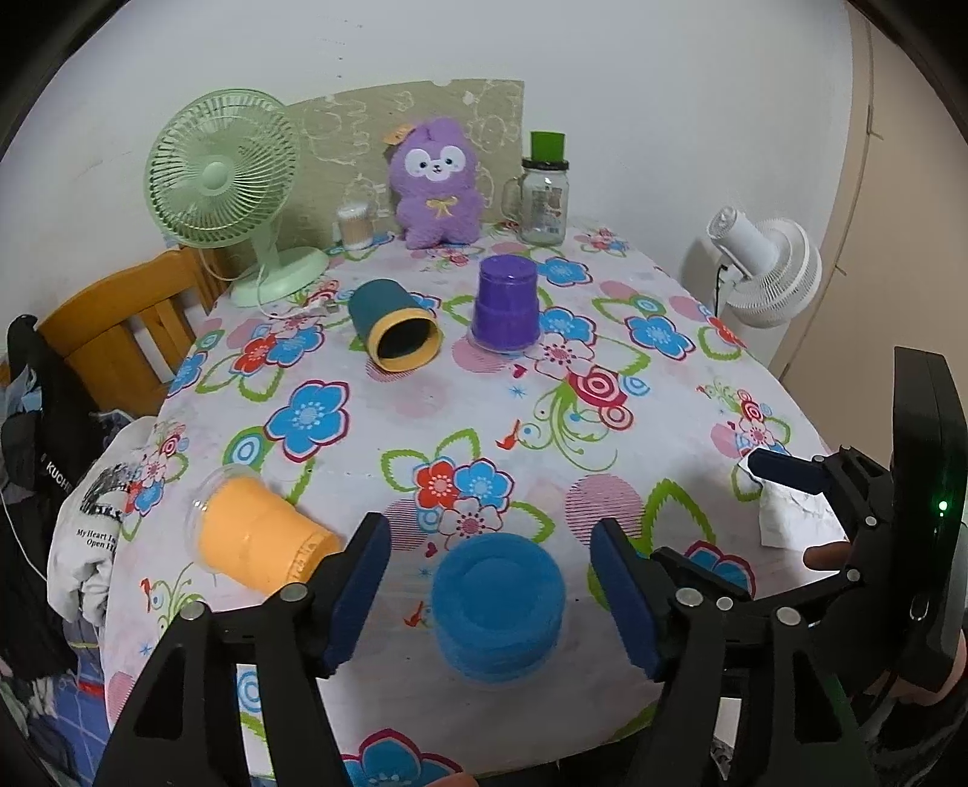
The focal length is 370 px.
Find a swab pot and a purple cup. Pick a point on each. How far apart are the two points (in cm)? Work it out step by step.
Swab pot: at (356, 226), depth ≈ 52.3 cm
Purple cup: at (506, 303), depth ≈ 31.4 cm
Gap in the image plane ≈ 31.8 cm
Depth gap = 52.3 - 31.4 = 20.9 cm
Total distance = sqrt(gap in the image plane^2 + depth gap^2) = sqrt(31.8^2 + 20.9^2) = 38.1 cm
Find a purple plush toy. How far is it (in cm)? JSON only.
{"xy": [439, 182], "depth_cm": 46.9}
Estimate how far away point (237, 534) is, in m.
0.163
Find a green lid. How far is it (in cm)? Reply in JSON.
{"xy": [547, 148], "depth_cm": 42.4}
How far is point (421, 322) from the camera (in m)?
0.347
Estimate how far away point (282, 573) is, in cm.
16.2
